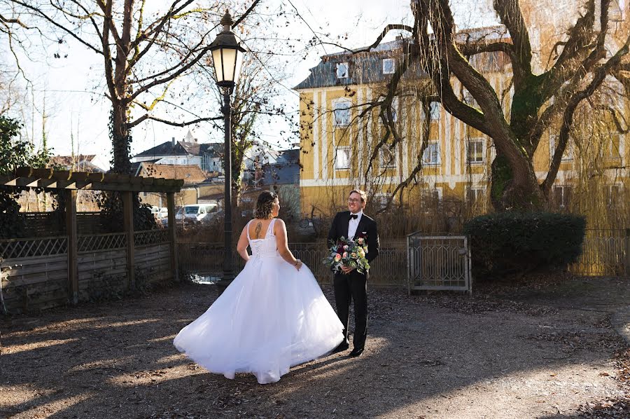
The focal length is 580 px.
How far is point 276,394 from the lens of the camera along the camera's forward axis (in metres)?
5.65

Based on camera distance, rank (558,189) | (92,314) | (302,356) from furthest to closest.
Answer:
1. (558,189)
2. (92,314)
3. (302,356)

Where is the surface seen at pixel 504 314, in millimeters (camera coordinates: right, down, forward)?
(3286, 1828, 10070)

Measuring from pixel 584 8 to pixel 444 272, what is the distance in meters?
7.70

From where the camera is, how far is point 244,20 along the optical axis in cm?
1620

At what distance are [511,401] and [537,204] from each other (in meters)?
9.45

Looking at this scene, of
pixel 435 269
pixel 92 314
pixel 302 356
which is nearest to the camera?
pixel 302 356

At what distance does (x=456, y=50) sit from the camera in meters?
13.2

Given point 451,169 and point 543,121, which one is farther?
point 451,169

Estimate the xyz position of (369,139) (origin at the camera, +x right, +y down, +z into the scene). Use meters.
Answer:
(1.47, -1.91, 15.76)

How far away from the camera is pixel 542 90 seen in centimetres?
1430

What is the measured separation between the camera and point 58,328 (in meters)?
9.38

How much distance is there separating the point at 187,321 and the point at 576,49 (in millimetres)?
11082

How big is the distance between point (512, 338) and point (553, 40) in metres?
10.2

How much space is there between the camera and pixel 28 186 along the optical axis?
34.1 feet

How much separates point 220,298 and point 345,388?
5.67ft

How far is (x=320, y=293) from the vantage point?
6.80 meters

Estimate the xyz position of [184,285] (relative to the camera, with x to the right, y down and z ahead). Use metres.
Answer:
(-3.39, 1.97, 15.06)

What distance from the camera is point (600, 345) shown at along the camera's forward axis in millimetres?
7598

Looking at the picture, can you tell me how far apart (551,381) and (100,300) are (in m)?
9.16

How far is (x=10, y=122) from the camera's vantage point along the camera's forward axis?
11.8 meters

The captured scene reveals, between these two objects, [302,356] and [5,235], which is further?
[5,235]

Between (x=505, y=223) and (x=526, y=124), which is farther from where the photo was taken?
(x=526, y=124)
